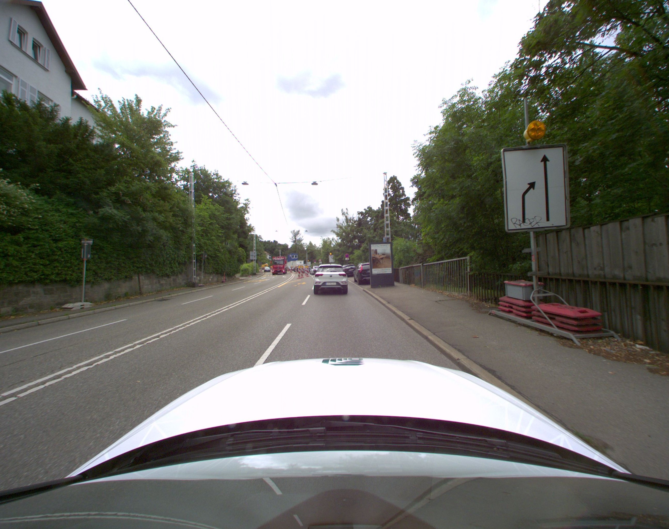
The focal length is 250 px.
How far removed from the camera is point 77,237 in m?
11.0

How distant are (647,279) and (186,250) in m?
22.9

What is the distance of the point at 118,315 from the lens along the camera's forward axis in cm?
932

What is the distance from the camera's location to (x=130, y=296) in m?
14.1

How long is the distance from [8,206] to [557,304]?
51.8 ft

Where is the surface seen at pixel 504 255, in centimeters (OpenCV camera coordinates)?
(496, -23, 749)

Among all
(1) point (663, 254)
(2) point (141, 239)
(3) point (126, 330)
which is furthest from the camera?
(2) point (141, 239)

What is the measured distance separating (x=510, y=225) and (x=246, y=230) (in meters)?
64.8

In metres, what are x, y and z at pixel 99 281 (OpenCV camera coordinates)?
(-11.64, 0.89, 12.13)

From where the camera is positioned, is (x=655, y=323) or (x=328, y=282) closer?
(x=655, y=323)

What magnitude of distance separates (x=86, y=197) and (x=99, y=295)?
470cm

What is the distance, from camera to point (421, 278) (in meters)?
12.8

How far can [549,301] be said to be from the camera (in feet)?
17.1

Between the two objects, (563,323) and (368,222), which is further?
(368,222)

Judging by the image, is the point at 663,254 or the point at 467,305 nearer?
the point at 663,254

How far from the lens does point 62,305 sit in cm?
1049

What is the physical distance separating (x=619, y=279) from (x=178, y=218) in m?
23.6

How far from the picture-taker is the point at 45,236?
9.59 metres

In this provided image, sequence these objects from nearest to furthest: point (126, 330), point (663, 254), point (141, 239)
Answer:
point (663, 254) → point (126, 330) → point (141, 239)

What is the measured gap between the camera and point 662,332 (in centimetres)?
346

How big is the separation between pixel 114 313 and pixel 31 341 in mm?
4075

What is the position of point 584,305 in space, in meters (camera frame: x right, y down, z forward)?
(4.51, 0.76, 4.59)

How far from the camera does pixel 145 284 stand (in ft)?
50.6
